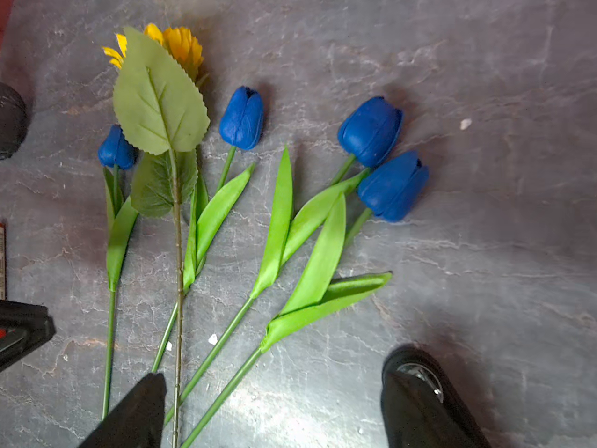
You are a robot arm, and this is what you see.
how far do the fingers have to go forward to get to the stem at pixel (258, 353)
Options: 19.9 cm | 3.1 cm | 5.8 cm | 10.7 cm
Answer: 10.7 cm
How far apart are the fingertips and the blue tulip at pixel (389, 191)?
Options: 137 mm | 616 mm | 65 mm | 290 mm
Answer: 137 mm
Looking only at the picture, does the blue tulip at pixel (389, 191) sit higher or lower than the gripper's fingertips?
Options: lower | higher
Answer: higher
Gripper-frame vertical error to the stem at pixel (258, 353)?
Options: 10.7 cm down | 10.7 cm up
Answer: 10.7 cm down
